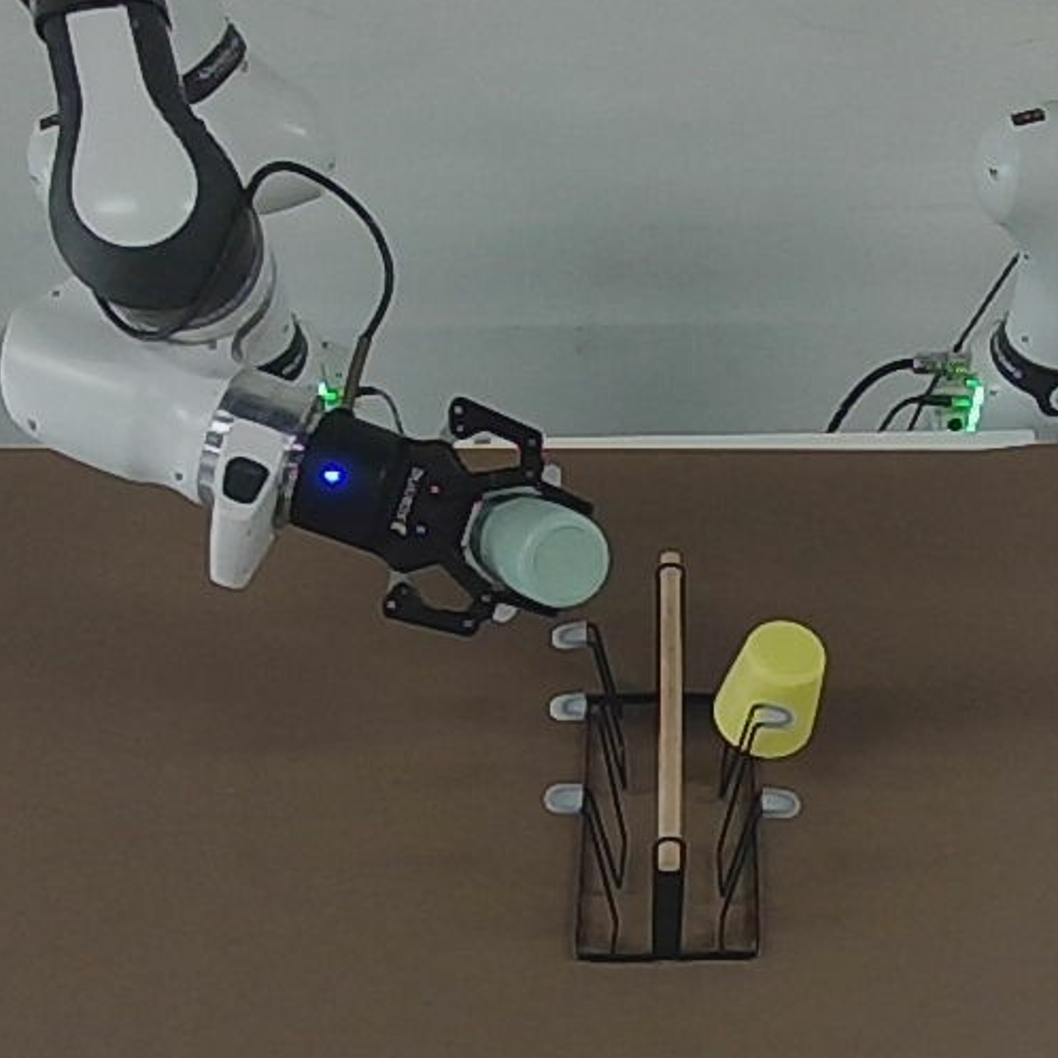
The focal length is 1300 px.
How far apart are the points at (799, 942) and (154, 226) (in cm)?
62.3
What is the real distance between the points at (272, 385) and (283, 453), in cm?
4.9
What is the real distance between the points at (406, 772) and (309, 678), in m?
0.127
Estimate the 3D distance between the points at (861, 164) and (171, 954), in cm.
131.4
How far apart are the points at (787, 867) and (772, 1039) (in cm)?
13.7
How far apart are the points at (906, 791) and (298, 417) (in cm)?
54.3
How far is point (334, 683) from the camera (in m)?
1.080
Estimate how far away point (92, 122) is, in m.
0.664
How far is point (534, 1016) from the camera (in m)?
0.918
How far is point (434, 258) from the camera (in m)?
1.781
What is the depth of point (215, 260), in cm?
68.1
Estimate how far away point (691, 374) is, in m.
1.966
